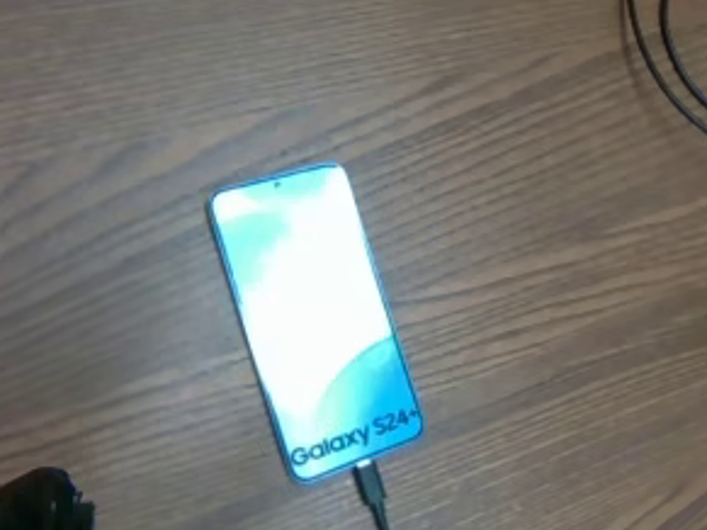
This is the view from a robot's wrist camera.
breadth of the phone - 75 mm
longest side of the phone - 155 mm
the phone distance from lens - 421 mm
